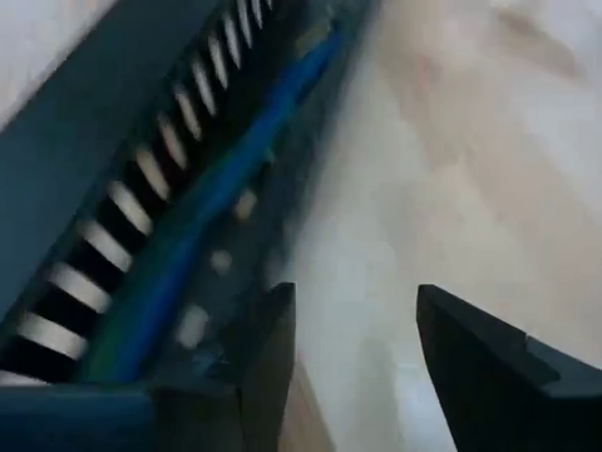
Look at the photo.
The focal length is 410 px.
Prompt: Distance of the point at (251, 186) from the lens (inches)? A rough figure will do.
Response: 6 inches

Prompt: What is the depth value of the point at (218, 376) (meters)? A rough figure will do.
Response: 0.06 meters

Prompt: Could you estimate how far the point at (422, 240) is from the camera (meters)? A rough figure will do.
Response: 0.15 meters

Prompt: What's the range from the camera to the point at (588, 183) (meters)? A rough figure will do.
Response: 0.16 meters

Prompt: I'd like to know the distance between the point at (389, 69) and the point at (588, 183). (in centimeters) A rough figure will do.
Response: 10 centimeters

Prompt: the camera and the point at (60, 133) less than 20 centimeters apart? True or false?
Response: true

